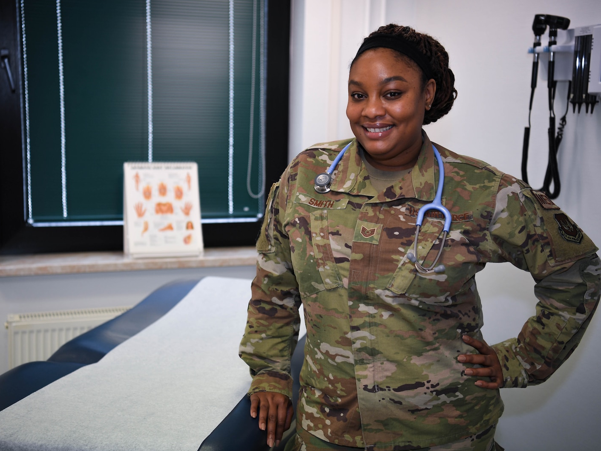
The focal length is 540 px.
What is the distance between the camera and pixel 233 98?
107 inches

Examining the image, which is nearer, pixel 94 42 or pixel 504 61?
pixel 504 61

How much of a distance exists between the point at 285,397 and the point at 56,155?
187 centimetres

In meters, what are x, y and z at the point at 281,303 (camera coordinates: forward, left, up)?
(1.23, 0.04, -0.18)

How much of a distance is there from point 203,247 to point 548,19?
1.85 metres

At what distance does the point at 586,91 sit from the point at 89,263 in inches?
80.5

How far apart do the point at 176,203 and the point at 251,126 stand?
0.56 meters

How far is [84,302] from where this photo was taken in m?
2.51

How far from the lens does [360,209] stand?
1.11 meters

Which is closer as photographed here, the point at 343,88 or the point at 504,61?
the point at 504,61

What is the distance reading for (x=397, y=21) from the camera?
2.39 meters

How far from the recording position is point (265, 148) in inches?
111

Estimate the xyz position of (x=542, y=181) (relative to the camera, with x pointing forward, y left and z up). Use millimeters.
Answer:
(1832, -810, 148)

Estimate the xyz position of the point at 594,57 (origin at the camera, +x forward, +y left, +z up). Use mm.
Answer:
(1479, -797, 454)

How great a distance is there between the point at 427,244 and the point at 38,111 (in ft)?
6.93

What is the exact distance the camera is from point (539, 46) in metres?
1.69

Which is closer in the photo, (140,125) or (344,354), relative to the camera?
(344,354)

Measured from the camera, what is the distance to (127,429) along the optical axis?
1209 mm

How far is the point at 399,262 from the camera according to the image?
1.05 metres

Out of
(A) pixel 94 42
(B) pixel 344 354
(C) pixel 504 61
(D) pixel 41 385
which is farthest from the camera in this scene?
(A) pixel 94 42

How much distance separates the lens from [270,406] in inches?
47.3

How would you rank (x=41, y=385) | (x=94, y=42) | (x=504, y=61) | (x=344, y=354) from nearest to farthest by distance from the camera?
(x=344, y=354), (x=41, y=385), (x=504, y=61), (x=94, y=42)

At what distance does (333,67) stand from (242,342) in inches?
66.6
